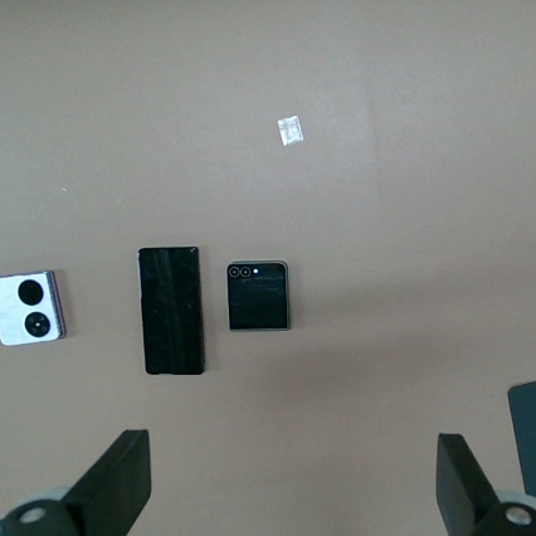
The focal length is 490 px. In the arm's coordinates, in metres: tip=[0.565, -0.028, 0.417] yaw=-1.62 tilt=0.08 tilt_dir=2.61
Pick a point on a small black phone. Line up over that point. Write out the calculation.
Small black phone: at (256, 282)
Where the gripper would land: (330, 255)
Offset right in the picture ≈ -0.090 m
Offset up in the picture ≈ -0.030 m
Picture right, in the arm's axes = (cos(yaw), sin(yaw)) = (cos(-1.62), sin(-1.62)) = (-0.049, -0.999)
Picture up, in the arm's axes = (-sin(yaw), cos(yaw)) = (0.999, -0.049)
Move = offset right × picture right + offset up × picture up = -0.090 × (-0.049, -0.999) + (-0.030) × (0.999, -0.049) = (-0.026, 0.091) m
Goal = tip + move = (0.565, -0.028) + (-0.026, 0.091) = (0.539, 0.063) m
Distance to move = √((-0.026)² + 0.091²) = 0.095 m
Already lined up (within 0.02 m)? 0.095 ≥ 0.02, so no
